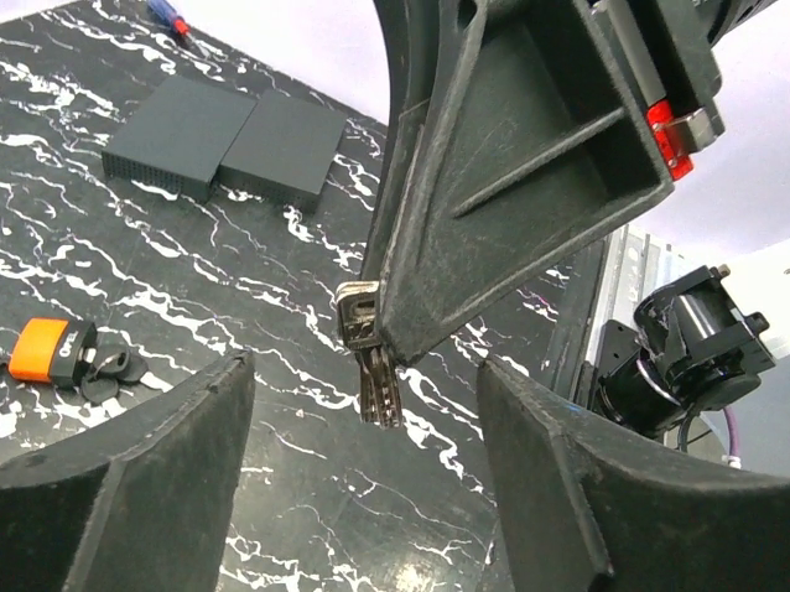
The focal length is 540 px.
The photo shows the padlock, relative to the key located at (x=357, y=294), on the left.
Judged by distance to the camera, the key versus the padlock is closer.
